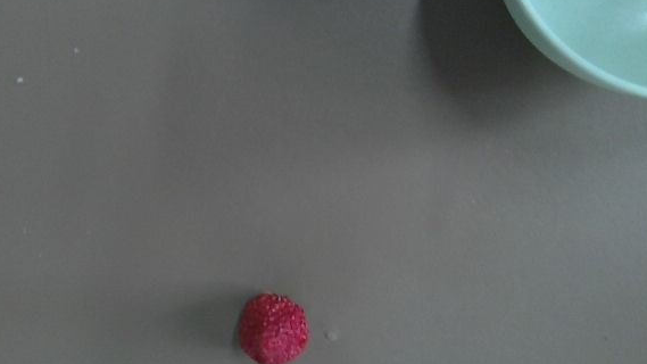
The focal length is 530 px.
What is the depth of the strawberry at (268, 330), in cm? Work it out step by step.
True span ≈ 3.1 cm
Edge pixels: (239, 330), (308, 330)
Span in pixels = 308 - 239 = 69 px
Distance from the camera = focal length × true span / span in pixels = 530 × 3.1 / 69 = 23.8 cm
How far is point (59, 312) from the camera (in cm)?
26.1
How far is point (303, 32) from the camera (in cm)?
24.3
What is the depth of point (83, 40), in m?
0.251
